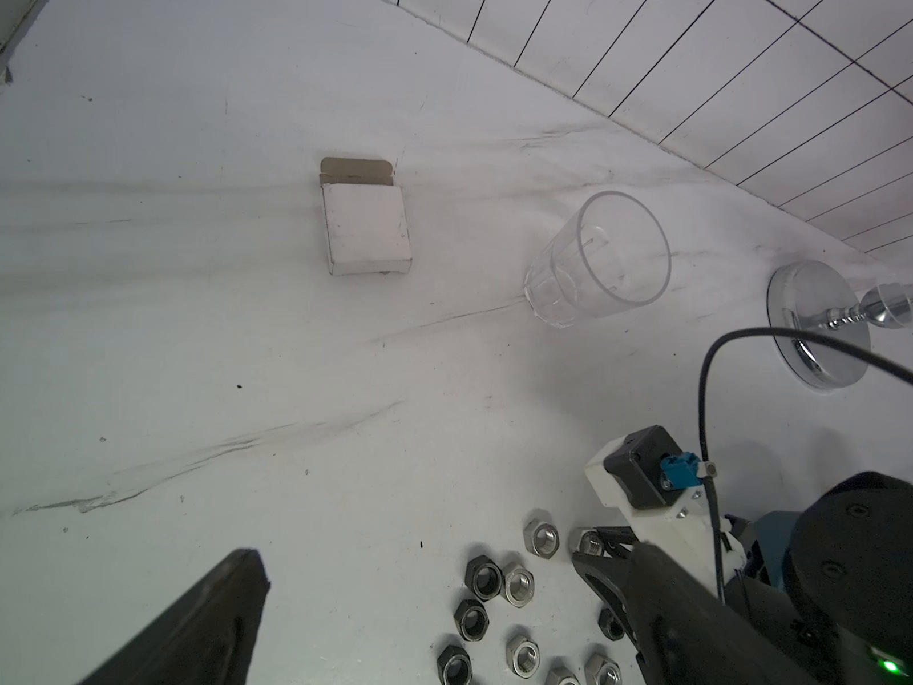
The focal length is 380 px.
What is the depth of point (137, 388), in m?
0.238
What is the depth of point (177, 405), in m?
0.243
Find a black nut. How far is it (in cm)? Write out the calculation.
Pixel: (481, 572)
Opposite edges: (468, 562), (499, 592)
Size in the image = √((499 − 468)² + (592 − 562)²) = 43 px
Real size ≈ 3.0 cm
Distance = focal length × real size ÷ size in the image = 380 × 3.0 ÷ 43 = 26.5 cm
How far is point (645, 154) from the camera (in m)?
0.434
